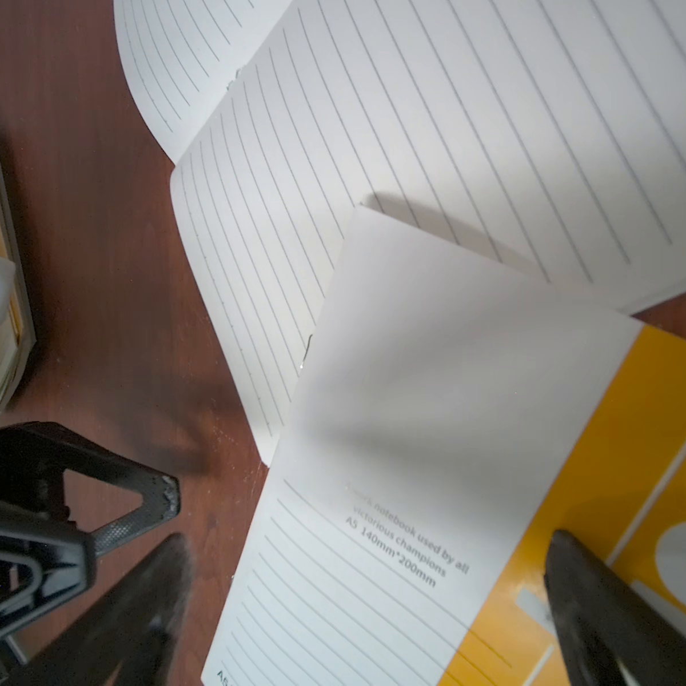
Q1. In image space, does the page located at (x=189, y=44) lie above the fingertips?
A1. yes

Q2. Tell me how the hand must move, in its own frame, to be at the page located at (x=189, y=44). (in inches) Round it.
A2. left 3 in, up 5 in, forward 5 in

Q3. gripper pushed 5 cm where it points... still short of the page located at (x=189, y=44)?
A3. yes

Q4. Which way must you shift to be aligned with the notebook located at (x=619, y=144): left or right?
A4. right

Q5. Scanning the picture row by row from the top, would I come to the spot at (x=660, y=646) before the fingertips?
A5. no

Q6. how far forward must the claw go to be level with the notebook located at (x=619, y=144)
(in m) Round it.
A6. about 0.03 m

